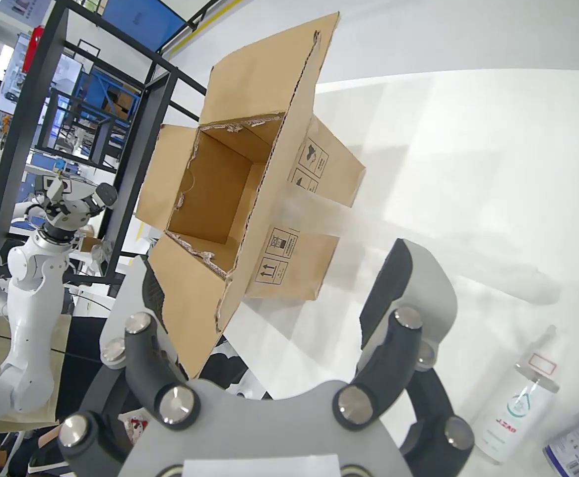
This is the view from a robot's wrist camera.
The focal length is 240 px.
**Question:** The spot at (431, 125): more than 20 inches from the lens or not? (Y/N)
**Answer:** N

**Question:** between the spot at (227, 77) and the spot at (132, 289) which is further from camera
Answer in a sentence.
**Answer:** The spot at (227, 77) is the more distant one.

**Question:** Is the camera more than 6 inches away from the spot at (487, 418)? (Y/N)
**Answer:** Y

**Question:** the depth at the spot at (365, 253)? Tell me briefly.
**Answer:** 14.9 inches from the camera.

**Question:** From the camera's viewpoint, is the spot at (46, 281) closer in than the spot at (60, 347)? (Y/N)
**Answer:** Y

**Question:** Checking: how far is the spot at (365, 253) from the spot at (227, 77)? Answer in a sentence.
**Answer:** It comes to 15.4 inches.

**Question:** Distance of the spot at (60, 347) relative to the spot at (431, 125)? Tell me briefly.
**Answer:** Just about 38.1 inches.

